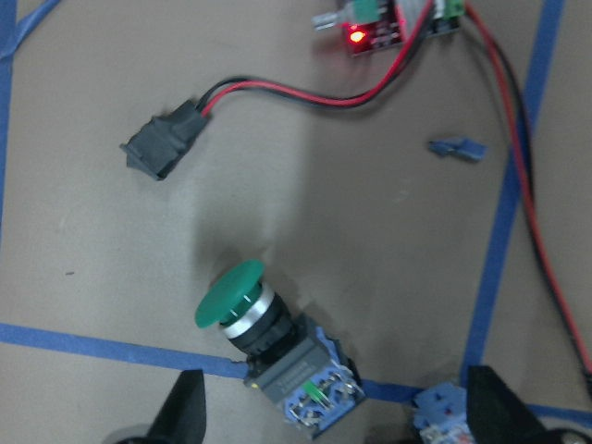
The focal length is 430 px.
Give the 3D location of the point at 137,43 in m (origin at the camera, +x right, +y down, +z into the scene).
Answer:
(-0.072, -0.080, 0.190)

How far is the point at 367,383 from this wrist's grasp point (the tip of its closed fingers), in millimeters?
70

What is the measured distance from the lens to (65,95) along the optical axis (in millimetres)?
193

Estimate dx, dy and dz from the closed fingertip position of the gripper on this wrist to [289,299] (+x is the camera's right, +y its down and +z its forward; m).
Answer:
(-0.017, -0.020, 0.052)

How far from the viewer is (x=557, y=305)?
0.712 ft

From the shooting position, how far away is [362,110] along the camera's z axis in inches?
7.81

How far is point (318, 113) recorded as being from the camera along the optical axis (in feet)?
0.649

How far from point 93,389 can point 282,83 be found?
0.582ft

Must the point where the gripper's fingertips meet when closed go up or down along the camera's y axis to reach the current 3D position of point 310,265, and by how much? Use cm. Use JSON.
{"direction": "up", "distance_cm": 3.7}

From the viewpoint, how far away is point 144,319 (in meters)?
0.211

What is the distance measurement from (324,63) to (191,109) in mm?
63

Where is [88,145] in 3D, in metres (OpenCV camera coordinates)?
(-0.096, -0.036, 0.197)

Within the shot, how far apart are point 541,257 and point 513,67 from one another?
9.2 cm

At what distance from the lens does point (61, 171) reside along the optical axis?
198 mm

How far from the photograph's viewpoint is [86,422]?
8.62 inches

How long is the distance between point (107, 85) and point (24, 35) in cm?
4.1

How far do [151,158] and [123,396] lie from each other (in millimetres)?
123

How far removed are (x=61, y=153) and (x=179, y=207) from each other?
0.193 ft

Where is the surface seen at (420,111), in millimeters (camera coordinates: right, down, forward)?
(57, -52, 199)

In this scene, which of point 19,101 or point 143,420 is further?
point 143,420

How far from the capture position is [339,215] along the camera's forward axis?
0.206 m

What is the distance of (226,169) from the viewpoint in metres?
0.201

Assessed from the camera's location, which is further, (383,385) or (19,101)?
(383,385)

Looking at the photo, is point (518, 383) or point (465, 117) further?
point (518, 383)

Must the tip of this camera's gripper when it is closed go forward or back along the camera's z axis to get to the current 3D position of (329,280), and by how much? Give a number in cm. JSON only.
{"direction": "forward", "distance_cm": 5.1}
